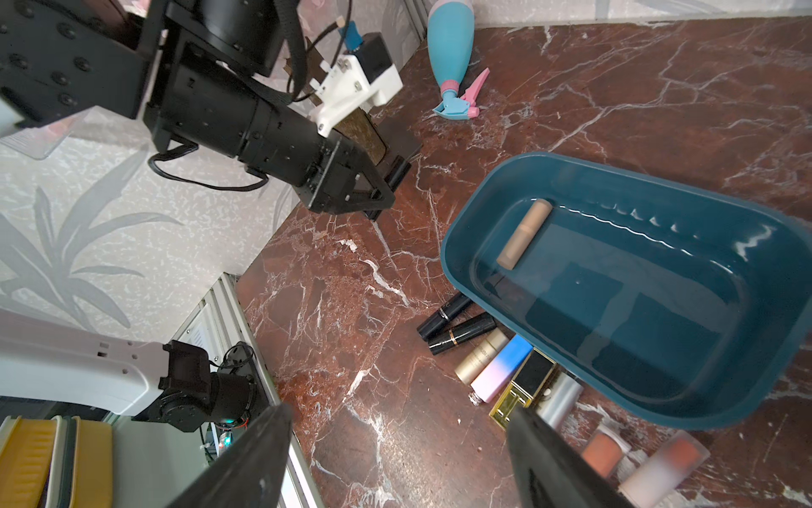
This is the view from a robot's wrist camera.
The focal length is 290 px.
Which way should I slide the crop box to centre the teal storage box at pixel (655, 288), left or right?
Right
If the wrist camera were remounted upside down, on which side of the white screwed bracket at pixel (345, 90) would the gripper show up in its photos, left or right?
Left
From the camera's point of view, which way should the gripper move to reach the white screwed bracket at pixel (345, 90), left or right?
Left
